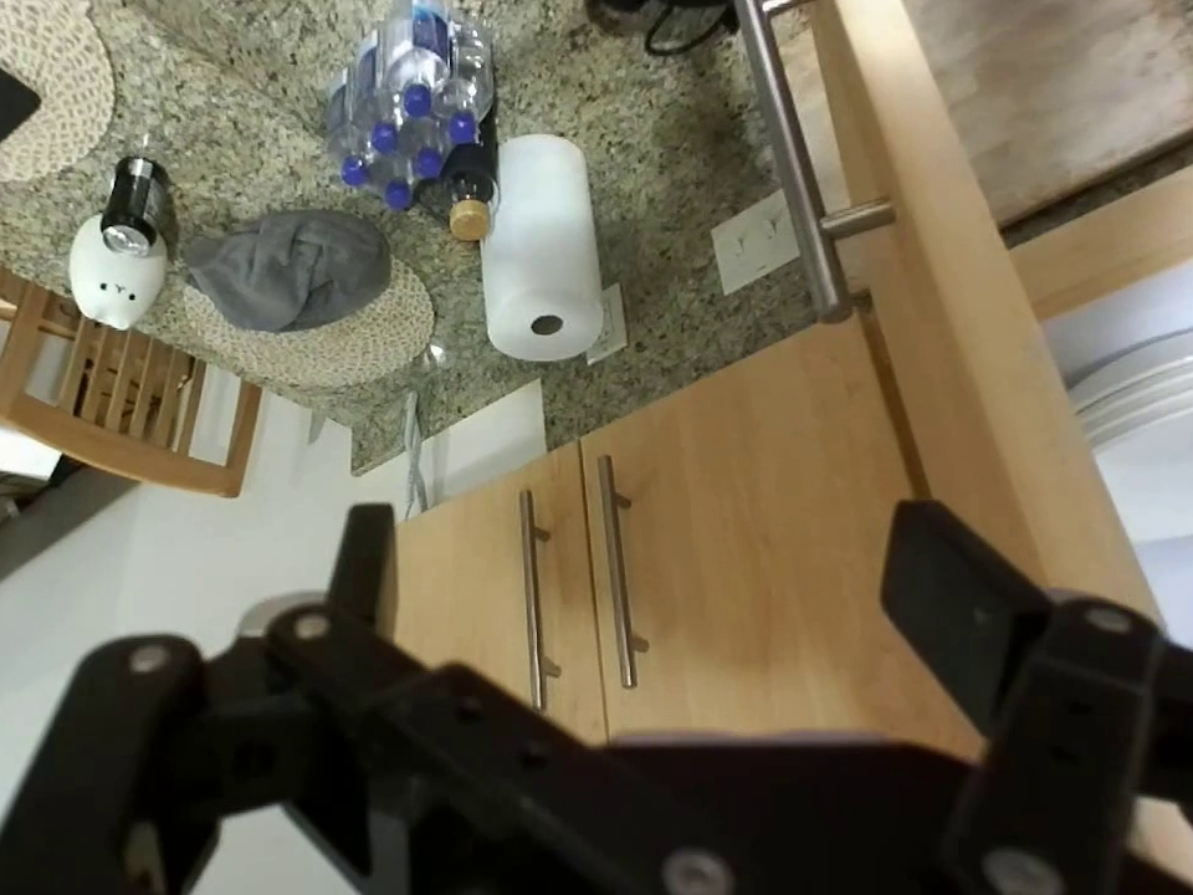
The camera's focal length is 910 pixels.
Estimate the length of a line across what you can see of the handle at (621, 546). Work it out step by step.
Actual span: about 19.8 cm
Edges: (611, 458), (637, 685)
Apparent span = sqrt((637 - 611)^2 + (685 - 458)^2) = 228 px
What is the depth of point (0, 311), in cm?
164.5
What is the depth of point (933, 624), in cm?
14.6
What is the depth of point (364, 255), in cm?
122.2
